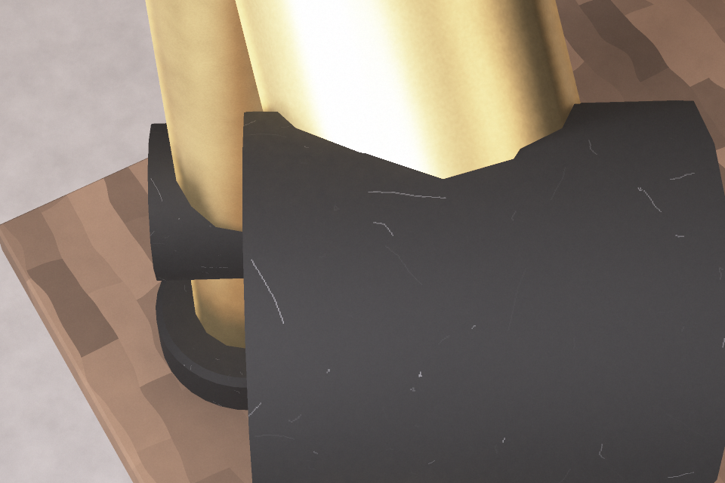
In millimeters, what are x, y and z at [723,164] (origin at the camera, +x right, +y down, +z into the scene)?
(226, -49, 1055)

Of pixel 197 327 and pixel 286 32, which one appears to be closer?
pixel 286 32

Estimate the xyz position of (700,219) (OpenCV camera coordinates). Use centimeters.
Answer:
(6.2, -0.4, 30.7)

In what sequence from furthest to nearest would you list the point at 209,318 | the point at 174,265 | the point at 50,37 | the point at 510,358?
1. the point at 50,37
2. the point at 209,318
3. the point at 174,265
4. the point at 510,358

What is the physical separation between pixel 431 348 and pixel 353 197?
0.103 ft

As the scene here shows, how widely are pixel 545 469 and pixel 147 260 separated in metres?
0.71

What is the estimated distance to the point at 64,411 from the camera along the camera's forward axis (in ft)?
6.46

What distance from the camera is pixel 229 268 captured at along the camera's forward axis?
0.85 meters

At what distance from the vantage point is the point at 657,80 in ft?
3.58

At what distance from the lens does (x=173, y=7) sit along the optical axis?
0.67 metres

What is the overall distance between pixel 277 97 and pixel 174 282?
0.64 metres

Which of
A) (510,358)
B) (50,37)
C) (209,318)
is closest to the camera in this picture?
(510,358)

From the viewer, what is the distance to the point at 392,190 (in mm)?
310

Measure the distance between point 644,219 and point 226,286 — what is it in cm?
59.2

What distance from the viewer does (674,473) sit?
1.051ft

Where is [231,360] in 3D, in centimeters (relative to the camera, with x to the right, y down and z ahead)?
(-7.3, 6.6, 93.4)

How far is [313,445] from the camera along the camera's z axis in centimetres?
31.0

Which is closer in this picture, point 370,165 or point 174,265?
point 370,165

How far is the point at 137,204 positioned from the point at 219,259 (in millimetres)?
203

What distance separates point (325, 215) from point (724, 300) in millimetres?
74

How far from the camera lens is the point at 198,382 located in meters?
0.94

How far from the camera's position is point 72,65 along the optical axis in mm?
2253
